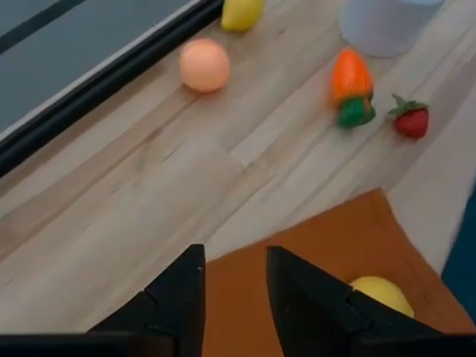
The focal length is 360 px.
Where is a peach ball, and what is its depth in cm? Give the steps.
Pixel: (204, 55)
Endpoints: (204, 39), (204, 92)
Span in pixels = 92 − 39 = 53 px
True span ≈ 5.1 cm
Depth = focal length × true span ÷ span in pixels = 360 × 5.1 ÷ 53 = 34.6 cm
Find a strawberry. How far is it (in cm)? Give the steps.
Pixel: (410, 112)
Endpoints: (391, 112), (428, 124)
Span in pixels = √((428 − 391)² + (124 − 112)²) = 39 px
True span ≈ 3.8 cm
Depth = focal length × true span ÷ span in pixels = 360 × 3.8 ÷ 39 = 35.1 cm
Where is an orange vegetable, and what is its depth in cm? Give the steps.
Pixel: (351, 79)
Endpoints: (330, 89), (371, 86)
Span in pixels = √((371 − 330)² + (89 − 86)²) = 41 px
True span ≈ 4.0 cm
Depth = focal length × true span ÷ span in pixels = 360 × 4.0 ÷ 41 = 35.1 cm
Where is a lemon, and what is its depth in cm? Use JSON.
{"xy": [384, 289], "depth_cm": 29.2}
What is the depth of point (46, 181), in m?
0.343
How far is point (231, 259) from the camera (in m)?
0.321
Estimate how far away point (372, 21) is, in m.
0.388
